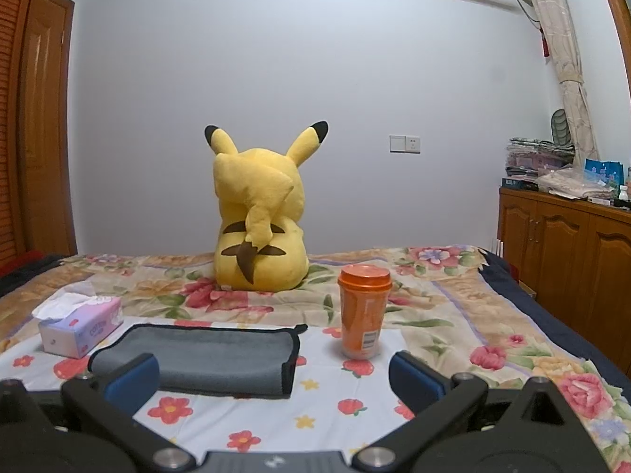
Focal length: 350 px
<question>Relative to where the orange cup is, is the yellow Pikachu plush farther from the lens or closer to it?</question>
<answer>farther</answer>
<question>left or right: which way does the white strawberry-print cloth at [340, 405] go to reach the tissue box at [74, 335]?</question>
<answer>left</answer>
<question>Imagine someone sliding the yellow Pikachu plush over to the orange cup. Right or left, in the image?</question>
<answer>right</answer>
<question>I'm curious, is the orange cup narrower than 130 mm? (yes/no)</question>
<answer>yes</answer>
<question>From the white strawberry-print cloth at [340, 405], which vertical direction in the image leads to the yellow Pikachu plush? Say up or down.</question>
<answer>up</answer>
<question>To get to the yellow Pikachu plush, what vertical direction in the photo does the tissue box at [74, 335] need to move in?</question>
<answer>up</answer>
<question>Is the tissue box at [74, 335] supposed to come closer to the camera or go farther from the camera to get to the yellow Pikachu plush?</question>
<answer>farther</answer>
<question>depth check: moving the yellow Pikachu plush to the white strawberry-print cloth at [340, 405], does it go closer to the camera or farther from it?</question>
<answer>closer</answer>
